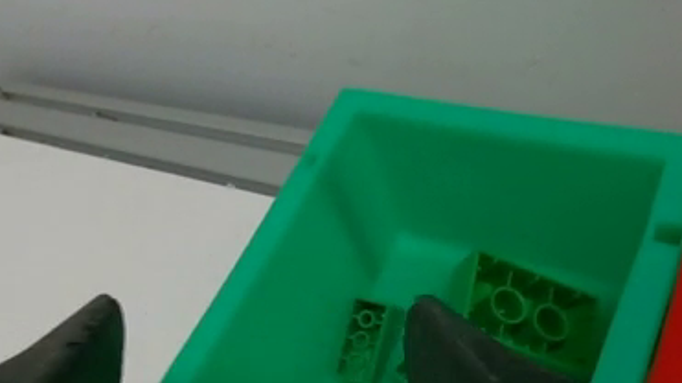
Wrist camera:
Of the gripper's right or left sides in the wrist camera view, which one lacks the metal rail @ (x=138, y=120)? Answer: Right.
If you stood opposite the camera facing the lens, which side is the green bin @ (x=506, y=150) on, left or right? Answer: Left.
